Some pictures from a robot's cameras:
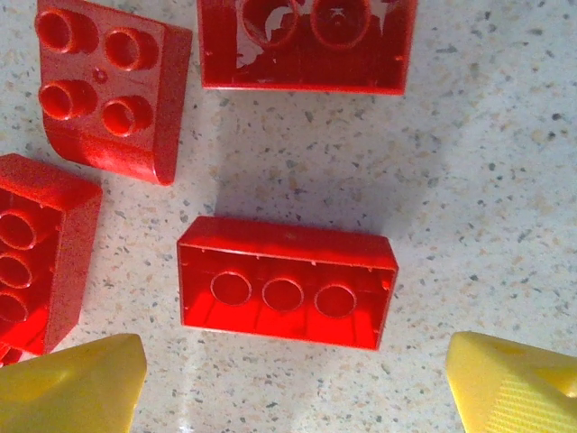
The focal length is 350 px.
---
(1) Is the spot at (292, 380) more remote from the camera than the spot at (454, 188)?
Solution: yep
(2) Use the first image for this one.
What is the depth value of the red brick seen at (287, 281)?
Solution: about 112 millimeters
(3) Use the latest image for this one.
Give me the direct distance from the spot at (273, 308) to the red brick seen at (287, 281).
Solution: about 9 millimeters
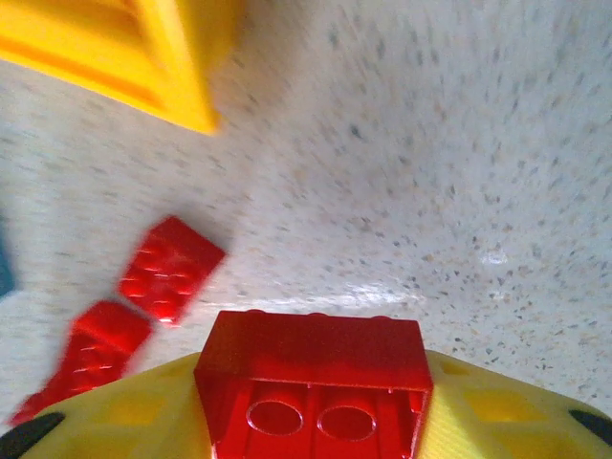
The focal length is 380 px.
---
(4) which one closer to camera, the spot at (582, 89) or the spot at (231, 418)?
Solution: the spot at (231, 418)
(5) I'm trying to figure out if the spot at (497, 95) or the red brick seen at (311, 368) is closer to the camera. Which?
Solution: the red brick seen at (311, 368)
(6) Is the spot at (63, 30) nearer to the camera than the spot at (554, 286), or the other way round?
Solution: the spot at (63, 30)
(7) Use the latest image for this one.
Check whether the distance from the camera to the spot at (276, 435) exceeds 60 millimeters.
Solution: yep
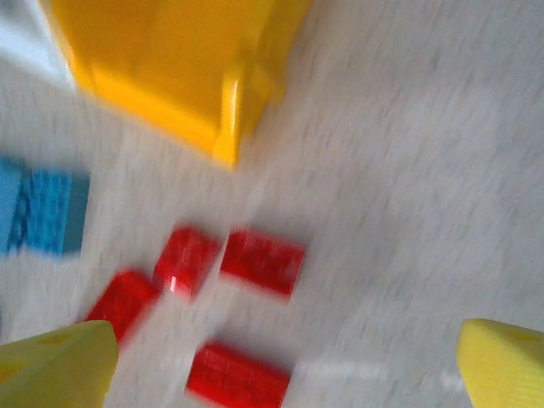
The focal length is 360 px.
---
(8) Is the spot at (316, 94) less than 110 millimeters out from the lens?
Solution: nope
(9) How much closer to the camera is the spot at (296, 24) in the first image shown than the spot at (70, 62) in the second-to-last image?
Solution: 29 millimeters
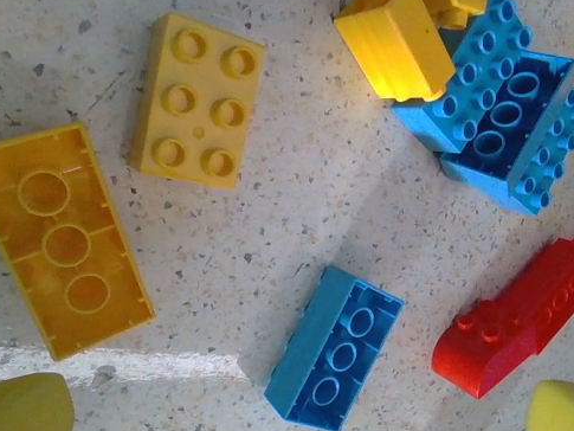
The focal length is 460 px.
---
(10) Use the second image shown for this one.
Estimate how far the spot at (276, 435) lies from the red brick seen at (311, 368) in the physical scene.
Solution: about 17 millimeters
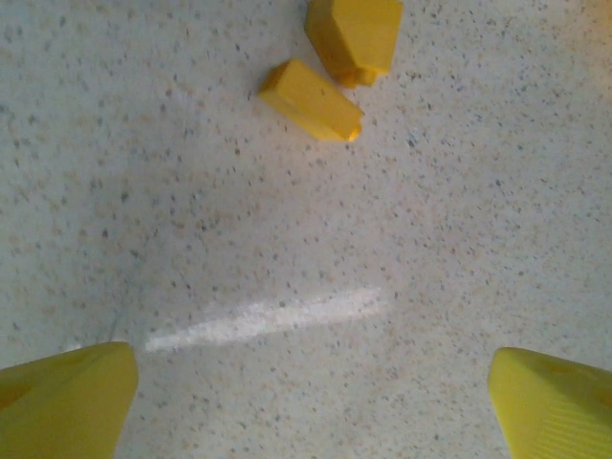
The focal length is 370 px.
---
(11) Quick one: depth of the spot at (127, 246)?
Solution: about 170 millimeters
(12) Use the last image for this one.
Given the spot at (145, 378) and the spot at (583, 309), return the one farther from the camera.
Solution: the spot at (583, 309)
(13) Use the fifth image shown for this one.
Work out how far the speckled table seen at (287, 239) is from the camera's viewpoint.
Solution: about 196 millimeters
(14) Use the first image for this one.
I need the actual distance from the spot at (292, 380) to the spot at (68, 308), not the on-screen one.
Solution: about 93 millimeters
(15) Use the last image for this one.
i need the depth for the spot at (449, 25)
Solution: about 197 millimeters
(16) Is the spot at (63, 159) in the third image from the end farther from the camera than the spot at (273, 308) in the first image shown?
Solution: yep
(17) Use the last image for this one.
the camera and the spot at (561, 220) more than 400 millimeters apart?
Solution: nope
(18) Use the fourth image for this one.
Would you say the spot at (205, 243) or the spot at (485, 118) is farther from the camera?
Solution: the spot at (485, 118)
